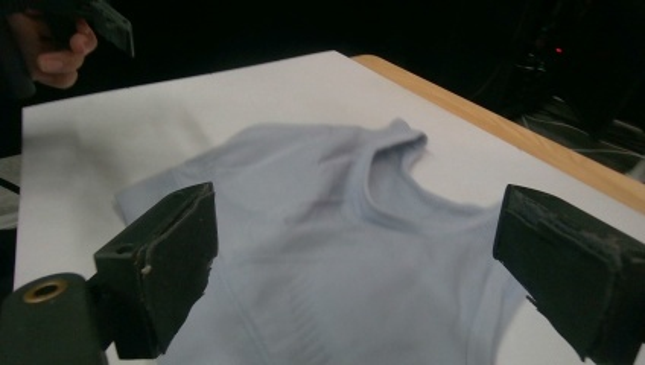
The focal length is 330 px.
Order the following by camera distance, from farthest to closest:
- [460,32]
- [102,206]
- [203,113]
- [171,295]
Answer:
1. [460,32]
2. [203,113]
3. [102,206]
4. [171,295]

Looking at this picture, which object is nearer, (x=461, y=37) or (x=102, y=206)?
(x=102, y=206)

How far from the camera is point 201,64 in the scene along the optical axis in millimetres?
657

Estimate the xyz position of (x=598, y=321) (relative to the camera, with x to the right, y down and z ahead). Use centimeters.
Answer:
(5.3, 2.7, 6.3)

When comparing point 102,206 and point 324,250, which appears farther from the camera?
point 102,206

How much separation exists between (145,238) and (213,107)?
0.430 metres

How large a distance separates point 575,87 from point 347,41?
1.254m

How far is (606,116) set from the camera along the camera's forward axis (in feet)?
4.475

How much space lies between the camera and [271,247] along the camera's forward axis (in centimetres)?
24.4

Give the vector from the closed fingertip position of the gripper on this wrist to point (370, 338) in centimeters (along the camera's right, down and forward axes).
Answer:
(2.2, 9.2, 9.6)

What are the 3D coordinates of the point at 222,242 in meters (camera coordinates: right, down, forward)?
(-0.075, 0.046, 0.251)

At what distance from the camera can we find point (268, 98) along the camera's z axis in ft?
1.614

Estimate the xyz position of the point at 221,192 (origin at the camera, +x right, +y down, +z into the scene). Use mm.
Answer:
(-89, 9, 293)

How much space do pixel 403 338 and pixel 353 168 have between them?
6.31 inches

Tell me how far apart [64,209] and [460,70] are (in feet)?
5.144

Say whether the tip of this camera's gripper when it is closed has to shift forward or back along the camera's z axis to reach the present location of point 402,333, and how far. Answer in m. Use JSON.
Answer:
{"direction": "forward", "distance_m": 0.098}

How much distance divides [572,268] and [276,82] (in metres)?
0.513

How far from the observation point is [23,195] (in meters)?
0.313

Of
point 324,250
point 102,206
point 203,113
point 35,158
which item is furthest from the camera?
point 203,113

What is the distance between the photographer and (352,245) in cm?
25.8

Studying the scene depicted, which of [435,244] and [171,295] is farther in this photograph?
[435,244]

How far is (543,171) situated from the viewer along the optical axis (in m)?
0.376

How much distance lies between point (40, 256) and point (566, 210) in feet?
1.114

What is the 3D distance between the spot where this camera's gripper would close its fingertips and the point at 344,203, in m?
0.179

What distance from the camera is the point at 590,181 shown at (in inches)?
15.65

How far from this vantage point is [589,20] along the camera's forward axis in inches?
57.66

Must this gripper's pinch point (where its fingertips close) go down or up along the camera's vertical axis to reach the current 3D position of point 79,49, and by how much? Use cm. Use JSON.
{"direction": "up", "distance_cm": 11.2}
